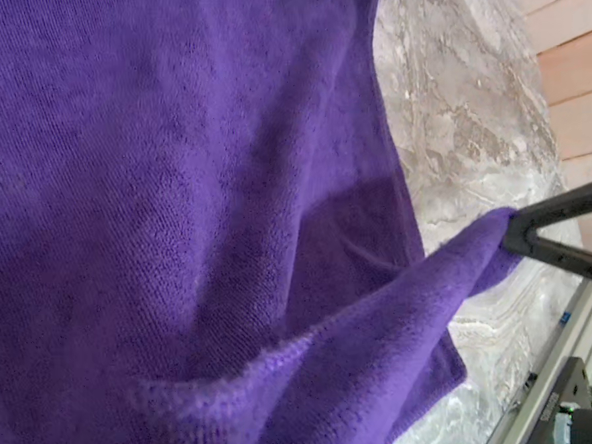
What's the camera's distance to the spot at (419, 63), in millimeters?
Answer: 381 mm
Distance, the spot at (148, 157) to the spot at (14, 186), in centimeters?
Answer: 4.9 cm
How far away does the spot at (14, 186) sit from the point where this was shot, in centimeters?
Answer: 13.1 cm
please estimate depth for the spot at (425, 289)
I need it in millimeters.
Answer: 199 mm
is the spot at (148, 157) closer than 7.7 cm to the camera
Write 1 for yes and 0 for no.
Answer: 0
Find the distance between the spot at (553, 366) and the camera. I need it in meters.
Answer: 0.485 m
